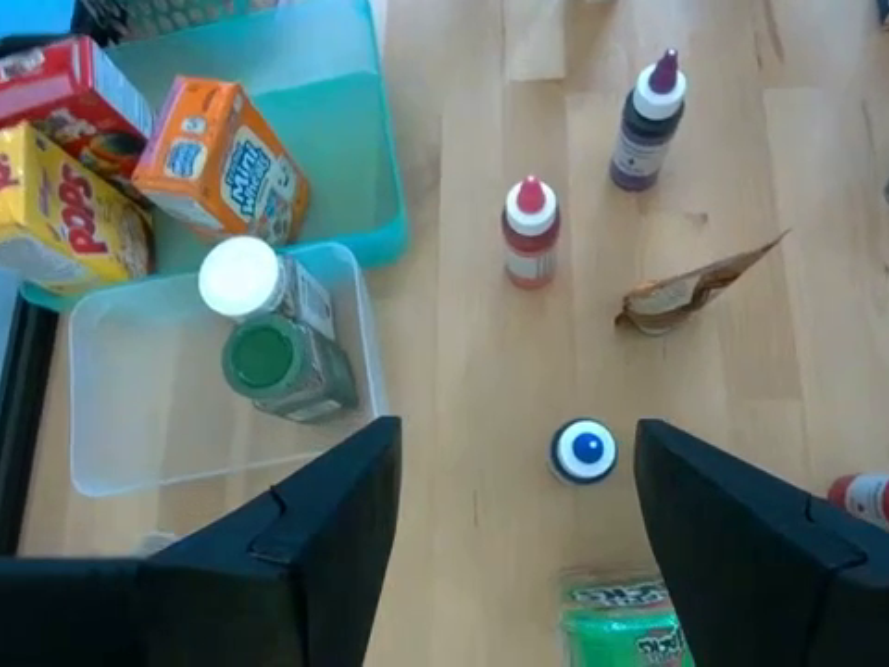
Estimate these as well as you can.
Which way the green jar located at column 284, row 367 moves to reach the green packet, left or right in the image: right.
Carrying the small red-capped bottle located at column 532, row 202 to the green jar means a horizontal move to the left in the frame.
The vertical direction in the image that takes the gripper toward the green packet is down.
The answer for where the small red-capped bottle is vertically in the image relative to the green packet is up.
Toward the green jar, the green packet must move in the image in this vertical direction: up.
